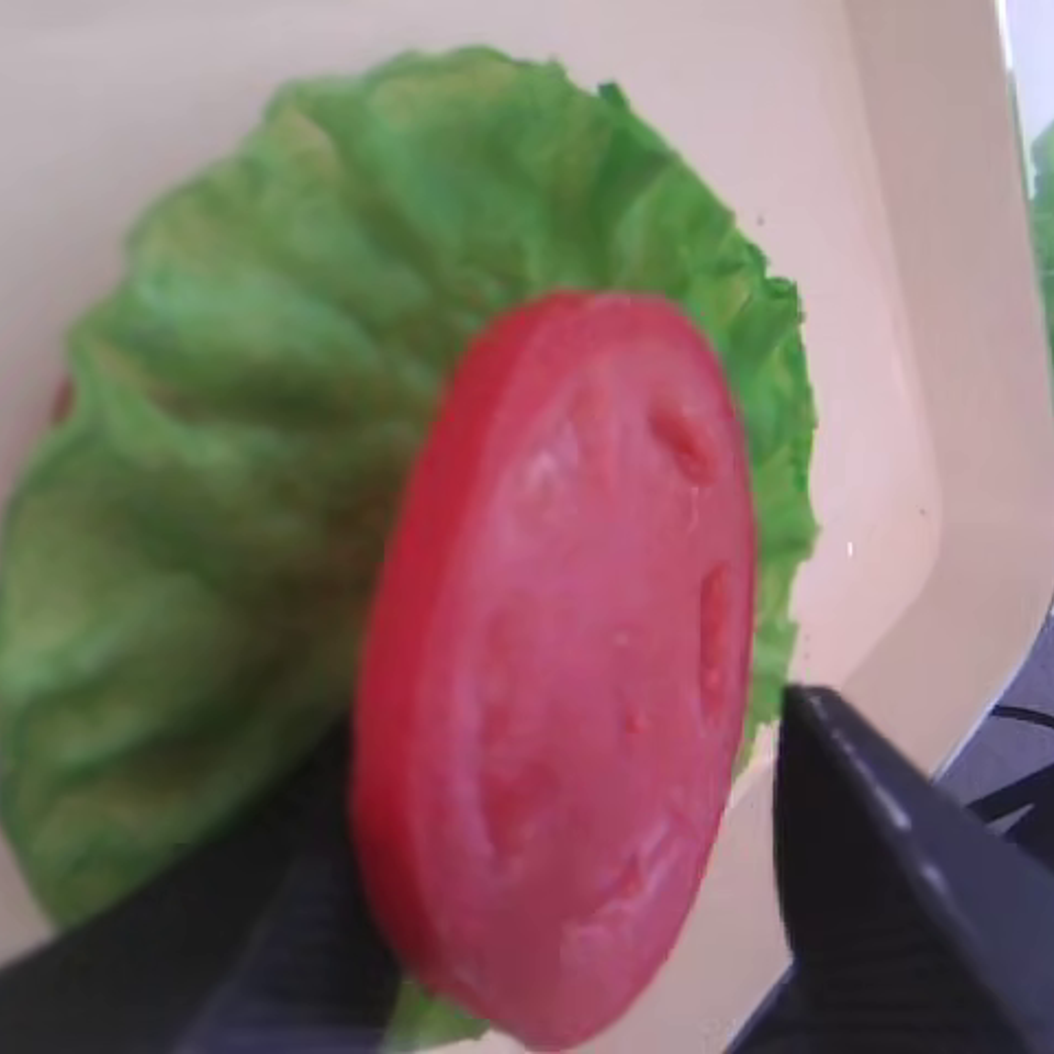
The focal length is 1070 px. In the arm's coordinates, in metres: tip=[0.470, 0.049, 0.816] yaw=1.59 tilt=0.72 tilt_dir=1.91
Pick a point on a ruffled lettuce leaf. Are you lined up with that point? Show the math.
Ruffled lettuce leaf: at (225, 486)
Going straight down, the gripper lands at: (606, 726)
Gap right in the picture ≈ -0.034 m
Gap up in the picture ≈ 0.030 m
Picture right, in the arm's axes = (cos(yaw), sin(yaw)) = (cos(1.59), sin(1.59)) = (-0.019, 1.000)
Picture up, in the arm's axes = (-sin(yaw), cos(yaw)) = (-1.000, -0.019)
Move = gap right × picture right + gap up × picture up = -0.034 × (-0.019, 1.000) + 0.030 × (-1.000, -0.019) = (-0.029, -0.035) m
Goal = tip + move = (0.470, 0.049) + (-0.029, -0.035) = (0.441, 0.014) m
Distance to move = √((-0.029)² + (-0.035)²) = 0.045 m
Lined up (within 0.02 m)? 0.045 ≥ 0.02, so no
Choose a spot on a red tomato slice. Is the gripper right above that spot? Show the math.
Red tomato slice: at (554, 662)
Going straight down, the gripper lands at: (606, 726)
Gap right in the picture ≈ -0.021 m
Gap up in the picture ≈ 0.016 m
Picture right, in the arm's axes = (cos(yaw), sin(yaw)) = (cos(1.59), sin(1.59)) = (-0.019, 1.000)
Picture up, in the arm's axes = (-sin(yaw), cos(yaw)) = (-1.000, -0.019)
Move = gap right × picture right + gap up × picture up = -0.021 × (-0.019, 1.000) + 0.016 × (-1.000, -0.019) = (-0.016, -0.021) m
Goal = tip + move = (0.470, 0.049) + (-0.016, -0.021) = (0.454, 0.028) m
Distance to move = √((-0.016)² + (-0.021)²) = 0.026 m
Lined up (within 0.02 m)? 0.026 ≥ 0.02, so no
